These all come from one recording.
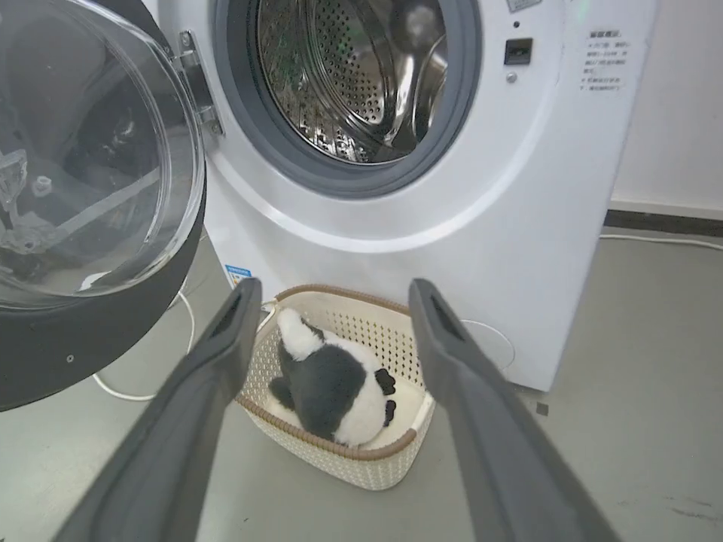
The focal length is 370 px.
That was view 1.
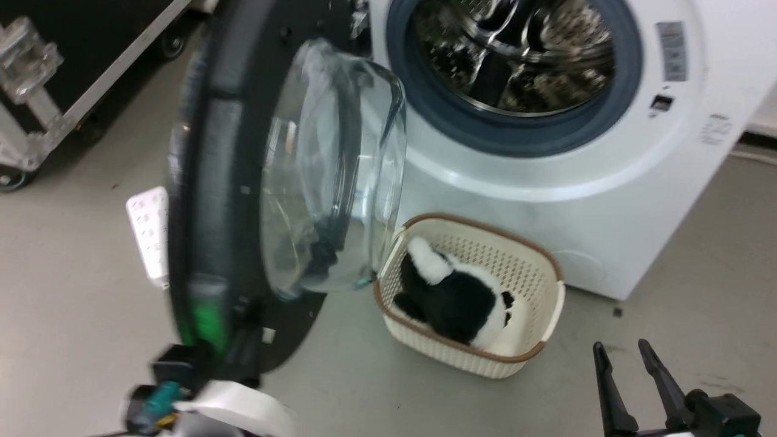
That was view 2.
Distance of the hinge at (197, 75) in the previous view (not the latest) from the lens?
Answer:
Looks like 19.3 inches.
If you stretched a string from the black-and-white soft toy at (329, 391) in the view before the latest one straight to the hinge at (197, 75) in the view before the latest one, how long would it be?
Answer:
Close to 18.7 inches.
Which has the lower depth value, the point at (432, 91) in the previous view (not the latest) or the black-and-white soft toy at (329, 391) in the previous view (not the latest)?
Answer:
That would be the black-and-white soft toy at (329, 391) in the previous view (not the latest).
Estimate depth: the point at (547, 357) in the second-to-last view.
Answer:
Around 20.7 inches.
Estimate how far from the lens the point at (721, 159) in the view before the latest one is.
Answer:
The camera is 29.6 inches from the point at (721, 159) in the view before the latest one.
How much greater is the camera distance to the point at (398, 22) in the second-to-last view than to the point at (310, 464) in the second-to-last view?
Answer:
6.8 inches behind.
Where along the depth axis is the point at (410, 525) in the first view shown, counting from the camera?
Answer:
It's about 18.7 inches away.
